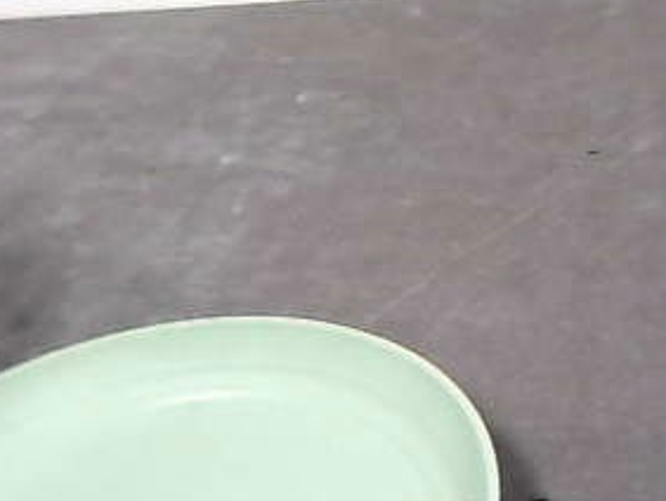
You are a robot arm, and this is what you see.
From where this photo was taken, how far away is the spot at pixel (579, 261) (inches)? Tell me briefly.
It's roughly 16.7 in from the lens.
For the log: distance between the spot at pixel (610, 102) and the spot at pixel (579, 261) (inches)? Tell me briefly.
Approximately 6.7 in.
Distance of the spot at pixel (8, 105) from the lens (inches)? Tell me briefly.
Looks like 27.8 in.
